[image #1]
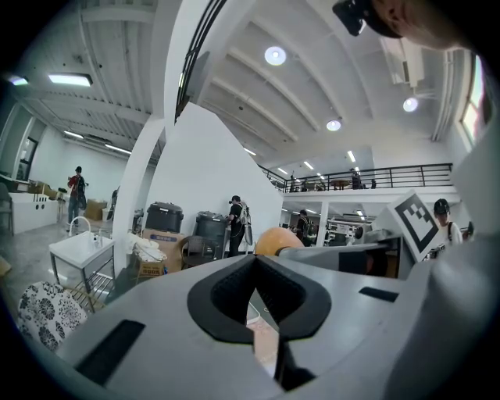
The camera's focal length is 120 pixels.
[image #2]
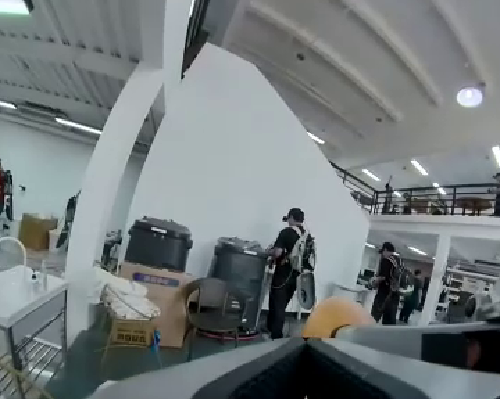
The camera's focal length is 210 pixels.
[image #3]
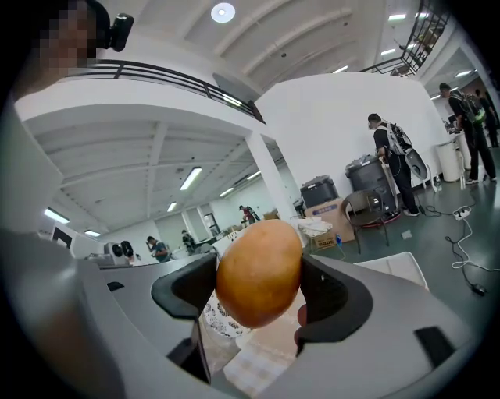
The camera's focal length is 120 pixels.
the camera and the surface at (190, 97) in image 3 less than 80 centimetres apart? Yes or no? no
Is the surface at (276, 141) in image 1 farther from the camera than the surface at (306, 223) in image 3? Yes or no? yes
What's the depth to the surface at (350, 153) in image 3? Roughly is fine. 175 centimetres
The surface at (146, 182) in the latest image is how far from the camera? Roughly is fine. 211 centimetres
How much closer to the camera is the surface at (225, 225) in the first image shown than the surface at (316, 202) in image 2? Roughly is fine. 106 centimetres
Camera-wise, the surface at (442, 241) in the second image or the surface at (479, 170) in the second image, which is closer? the surface at (442, 241) in the second image
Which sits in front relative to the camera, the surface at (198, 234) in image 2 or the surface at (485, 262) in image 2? the surface at (198, 234) in image 2
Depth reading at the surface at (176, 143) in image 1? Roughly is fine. 213 centimetres
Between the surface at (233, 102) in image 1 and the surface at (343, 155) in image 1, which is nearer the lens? the surface at (233, 102) in image 1
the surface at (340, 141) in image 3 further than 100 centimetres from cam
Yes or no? yes
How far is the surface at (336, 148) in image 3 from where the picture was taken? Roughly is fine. 189 centimetres
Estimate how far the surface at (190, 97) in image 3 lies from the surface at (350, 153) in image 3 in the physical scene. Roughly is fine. 266 centimetres
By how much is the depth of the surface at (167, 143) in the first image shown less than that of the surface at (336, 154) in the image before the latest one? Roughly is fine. 602 centimetres
